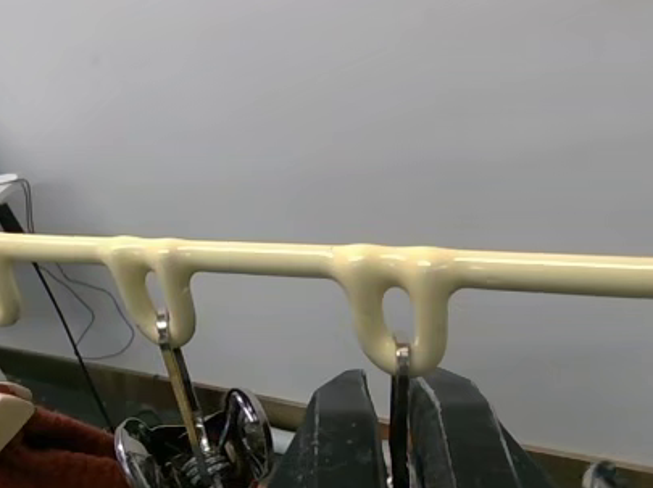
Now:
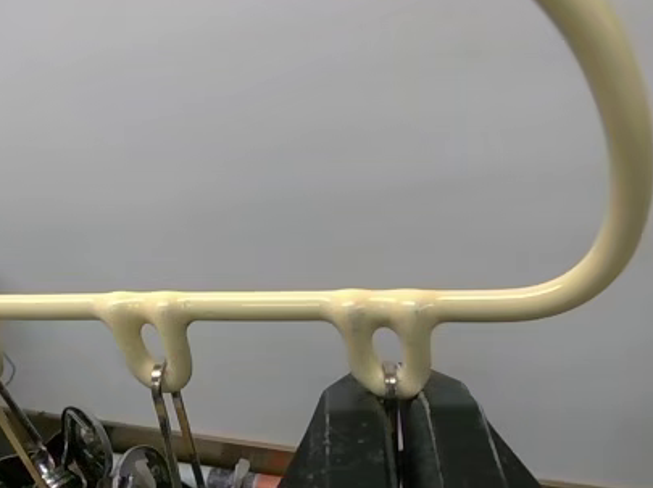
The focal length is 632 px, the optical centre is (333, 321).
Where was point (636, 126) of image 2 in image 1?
moved
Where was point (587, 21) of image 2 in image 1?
moved
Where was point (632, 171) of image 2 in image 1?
moved
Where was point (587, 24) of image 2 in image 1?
moved
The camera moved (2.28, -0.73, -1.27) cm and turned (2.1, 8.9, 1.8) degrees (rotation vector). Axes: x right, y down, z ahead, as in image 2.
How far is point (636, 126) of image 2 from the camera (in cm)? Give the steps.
Match in image 1: it moved, so can't triangulate
Estimated depth: about 6.7 cm
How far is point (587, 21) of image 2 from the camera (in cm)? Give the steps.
Match in image 1: it moved, so can't triangulate
Estimated depth: about 6.4 cm
